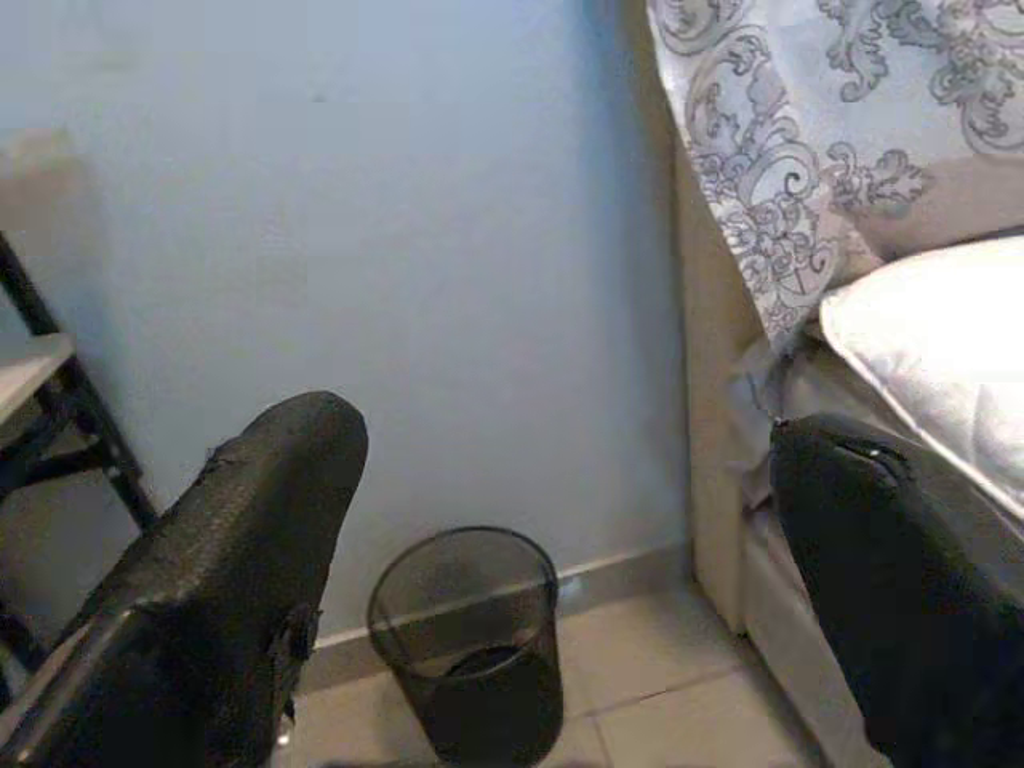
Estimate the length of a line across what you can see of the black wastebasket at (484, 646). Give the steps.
Actual size ≈ 24.6 cm
Edges: (377, 651), (555, 643)
Size in the image = sqrt((555 - 377)^2 + (651 - 643)^2) = 178 px
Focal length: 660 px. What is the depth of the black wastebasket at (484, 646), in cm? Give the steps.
Distance = focal length * actual size / size in the image = 660 * 24.6 / 178 = 91.2 cm
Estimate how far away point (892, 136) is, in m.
0.63
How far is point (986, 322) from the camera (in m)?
0.54
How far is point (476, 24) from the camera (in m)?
0.67
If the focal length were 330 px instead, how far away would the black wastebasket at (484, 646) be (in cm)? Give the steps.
Distance = focal length * actual size / size in the image = 330 * 24.6 / 178 = 45.6 cm
